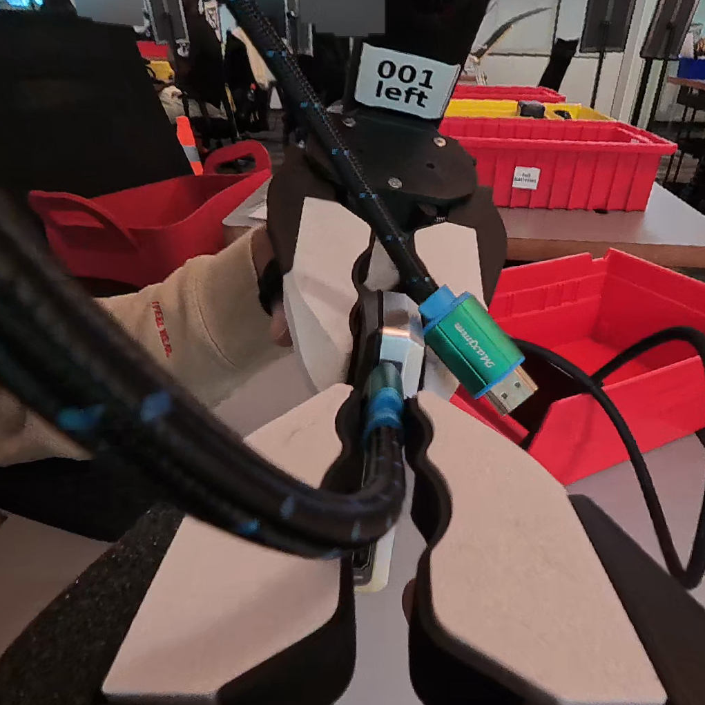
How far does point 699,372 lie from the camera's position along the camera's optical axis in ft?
1.369

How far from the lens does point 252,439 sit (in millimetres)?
107

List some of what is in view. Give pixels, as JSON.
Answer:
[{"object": "red bin", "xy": [681, 362]}, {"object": "braided black cable", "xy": [272, 47]}]

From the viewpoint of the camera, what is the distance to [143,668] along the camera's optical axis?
0.062 meters

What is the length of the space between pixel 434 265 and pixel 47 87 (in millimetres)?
1158

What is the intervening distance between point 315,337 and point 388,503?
0.355ft

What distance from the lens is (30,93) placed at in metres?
1.097

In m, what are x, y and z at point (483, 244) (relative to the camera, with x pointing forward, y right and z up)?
(0.225, 0.053, 0.040)

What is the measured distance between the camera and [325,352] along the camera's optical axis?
181 millimetres

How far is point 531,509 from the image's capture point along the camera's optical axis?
86mm

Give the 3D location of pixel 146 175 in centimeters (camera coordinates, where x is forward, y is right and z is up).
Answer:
(125.2, -42.1, 34.7)

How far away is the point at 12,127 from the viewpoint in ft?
3.466

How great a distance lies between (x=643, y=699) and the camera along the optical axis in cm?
5.6

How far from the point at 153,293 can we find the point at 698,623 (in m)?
0.363
